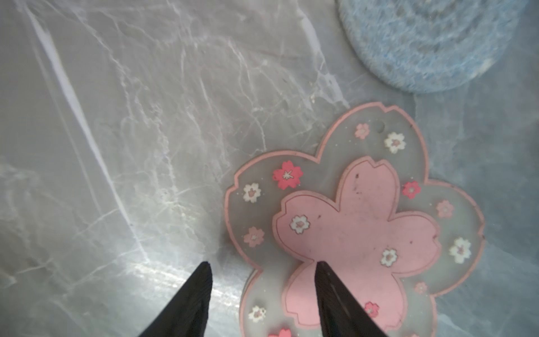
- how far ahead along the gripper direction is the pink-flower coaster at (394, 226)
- 1.0 inches
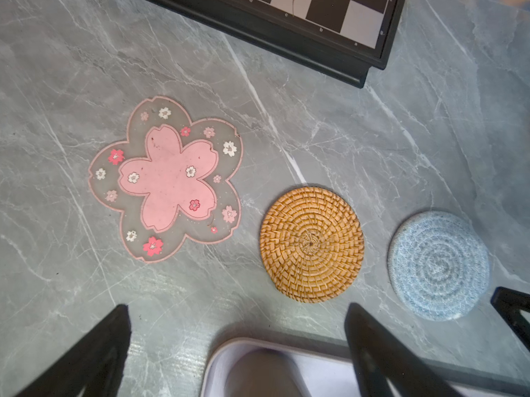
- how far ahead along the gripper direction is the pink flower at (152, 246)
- 4.6 inches
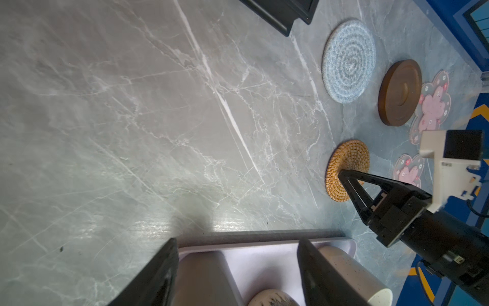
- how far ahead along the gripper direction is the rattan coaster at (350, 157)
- 7.7 inches
